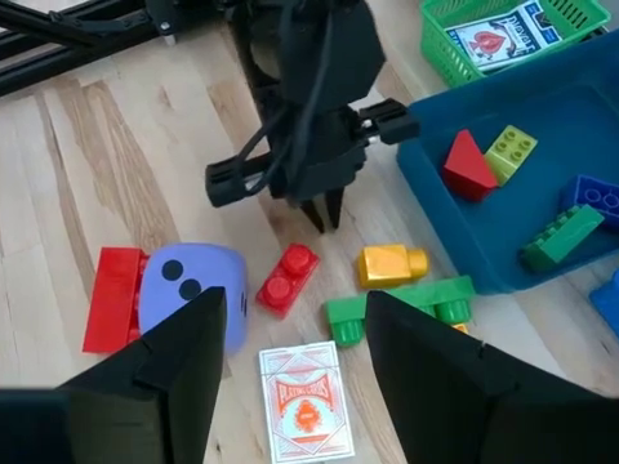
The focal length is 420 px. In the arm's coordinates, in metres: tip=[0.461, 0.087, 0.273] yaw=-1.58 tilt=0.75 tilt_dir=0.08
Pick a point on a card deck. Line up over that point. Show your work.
Card deck: at (303, 400)
Going straight down, the gripper lands at: (294, 373)
Gap right in the image ≈ 0.007 m
Gap up in the image ≈ -0.021 m
Image right, in the arm's axes = (cos(yaw), sin(yaw)) = (cos(-1.58), sin(-1.58)) = (-0.009, -1.000)
Image up, in the arm's axes = (-sin(yaw), cos(yaw)) = (1.000, -0.009)
Move = gap right · image right + gap up · image up = 0.007 · (-0.009, -1.000) + (-0.021) · (1.000, -0.009) = (-0.021, -0.007) m
Goal = tip + move = (0.461, 0.087) + (-0.021, -0.007) = (0.440, 0.080) m
Distance to move = √((-0.021)² + (-0.007)²) = 0.022 m
Lined up before the move (within 0.02 m)? 0.022 ≥ 0.02, so no
